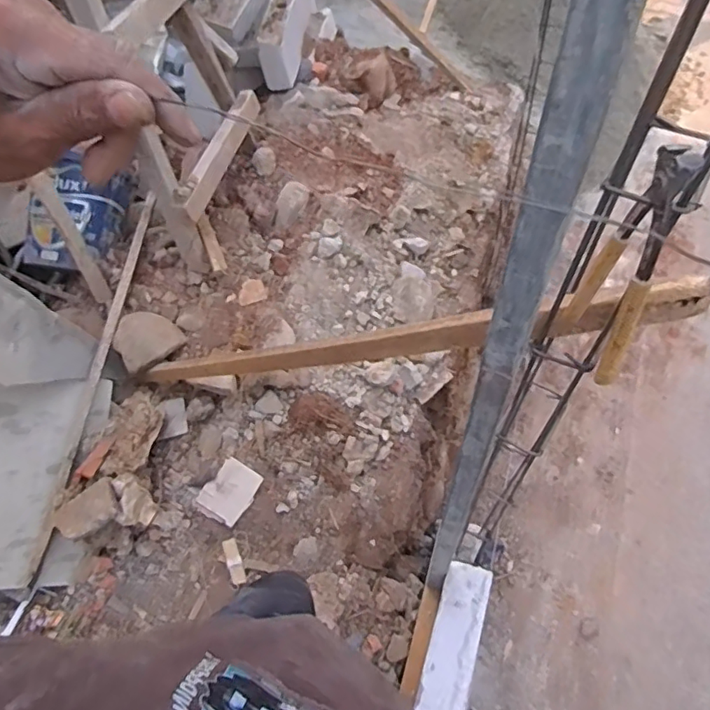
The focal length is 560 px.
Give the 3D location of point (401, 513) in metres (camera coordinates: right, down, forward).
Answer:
(0.120, 0.410, 1.439)

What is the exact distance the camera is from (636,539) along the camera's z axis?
2.013m

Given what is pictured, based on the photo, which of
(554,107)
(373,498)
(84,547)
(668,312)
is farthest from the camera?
(373,498)

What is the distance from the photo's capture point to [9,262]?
5.339 ft

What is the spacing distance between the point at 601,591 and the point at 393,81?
2.072 metres

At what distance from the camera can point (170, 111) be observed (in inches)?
10.40

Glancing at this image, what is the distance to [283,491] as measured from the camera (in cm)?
144.7

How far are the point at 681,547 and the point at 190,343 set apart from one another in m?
1.768

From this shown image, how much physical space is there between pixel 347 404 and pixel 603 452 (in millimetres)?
1256

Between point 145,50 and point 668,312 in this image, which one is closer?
point 668,312

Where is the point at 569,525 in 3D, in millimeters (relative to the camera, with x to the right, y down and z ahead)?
(803, 638, 2084)

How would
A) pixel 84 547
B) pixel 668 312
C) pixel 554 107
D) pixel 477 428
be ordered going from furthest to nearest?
pixel 84 547, pixel 477 428, pixel 668 312, pixel 554 107

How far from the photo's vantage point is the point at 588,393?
2.371 m

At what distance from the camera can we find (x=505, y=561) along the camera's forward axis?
79.14 inches

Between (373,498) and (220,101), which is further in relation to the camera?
(220,101)

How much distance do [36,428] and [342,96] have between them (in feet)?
5.177

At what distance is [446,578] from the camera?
1.225 metres

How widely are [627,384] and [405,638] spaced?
1564 millimetres

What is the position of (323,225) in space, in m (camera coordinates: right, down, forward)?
(-0.100, -0.405, 1.746)

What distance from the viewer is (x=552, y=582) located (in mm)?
1950

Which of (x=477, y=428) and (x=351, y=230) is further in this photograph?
(x=351, y=230)

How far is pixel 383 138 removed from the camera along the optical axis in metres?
2.033

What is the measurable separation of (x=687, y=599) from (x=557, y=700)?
1.758ft
